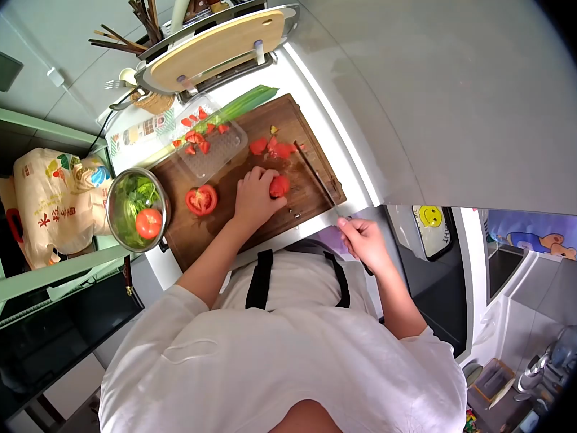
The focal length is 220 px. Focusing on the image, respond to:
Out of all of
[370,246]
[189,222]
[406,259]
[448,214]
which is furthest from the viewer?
[406,259]

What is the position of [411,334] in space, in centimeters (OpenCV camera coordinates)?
(23.3, 21.7, 32.5)

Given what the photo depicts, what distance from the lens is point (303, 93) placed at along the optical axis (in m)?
0.490

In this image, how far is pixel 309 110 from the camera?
492 millimetres

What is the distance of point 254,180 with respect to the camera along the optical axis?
0.426 m

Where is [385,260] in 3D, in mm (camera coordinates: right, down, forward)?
(172, 78, 361)

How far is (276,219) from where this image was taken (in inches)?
19.67

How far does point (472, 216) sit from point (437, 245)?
20.6 cm

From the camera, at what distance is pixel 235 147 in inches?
19.06

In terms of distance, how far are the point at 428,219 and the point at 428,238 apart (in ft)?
0.247

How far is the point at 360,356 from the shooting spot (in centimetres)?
18.8

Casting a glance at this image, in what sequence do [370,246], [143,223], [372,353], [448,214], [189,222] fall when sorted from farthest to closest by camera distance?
[448,214] → [189,222] → [143,223] → [370,246] → [372,353]

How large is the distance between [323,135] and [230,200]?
26.8cm

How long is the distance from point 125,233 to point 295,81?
0.610 meters

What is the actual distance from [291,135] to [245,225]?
0.238 m

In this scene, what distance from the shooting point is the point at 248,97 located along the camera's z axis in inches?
18.53

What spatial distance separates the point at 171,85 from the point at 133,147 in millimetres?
229

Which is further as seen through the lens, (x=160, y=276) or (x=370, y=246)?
(x=160, y=276)

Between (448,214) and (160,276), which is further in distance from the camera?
(448,214)

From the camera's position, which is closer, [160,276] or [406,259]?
[160,276]

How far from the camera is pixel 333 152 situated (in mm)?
504

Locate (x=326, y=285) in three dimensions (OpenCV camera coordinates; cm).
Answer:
(6.6, 11.7, 36.0)

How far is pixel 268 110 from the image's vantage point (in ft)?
1.576
